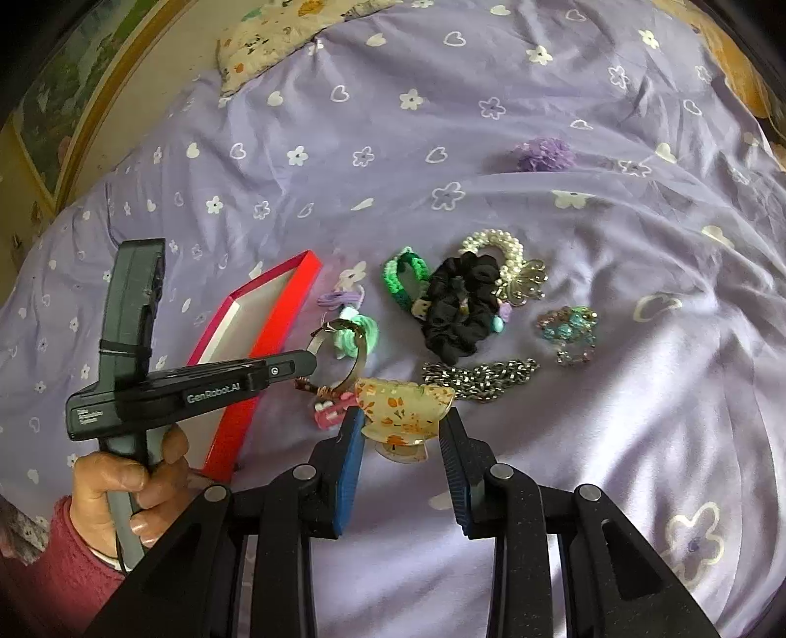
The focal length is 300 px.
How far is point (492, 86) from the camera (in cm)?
34.4
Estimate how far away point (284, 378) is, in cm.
20.1
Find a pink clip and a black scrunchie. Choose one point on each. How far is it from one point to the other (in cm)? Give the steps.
Pink clip: at (325, 415), depth: about 20.5 cm
Black scrunchie: at (451, 335), depth: about 19.4 cm
Offset across the image: about 10.3 cm
Depth offset = 20.5 - 19.4 = 1.1 cm
Total distance = sqrt(offset across the image^2 + depth offset^2) = sqrt(10.3^2 + 1.1^2) = 10.4 cm
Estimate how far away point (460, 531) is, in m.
0.109
